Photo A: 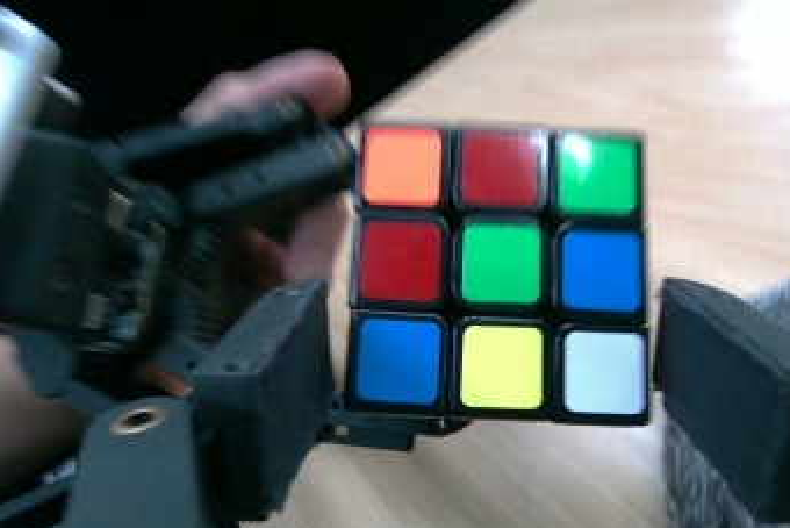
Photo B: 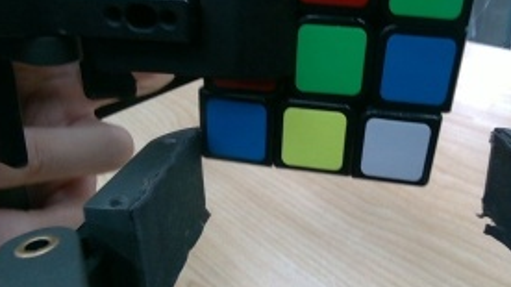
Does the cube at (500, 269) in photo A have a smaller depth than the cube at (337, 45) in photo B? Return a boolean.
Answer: false
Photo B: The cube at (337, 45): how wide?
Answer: about 1.2 cm
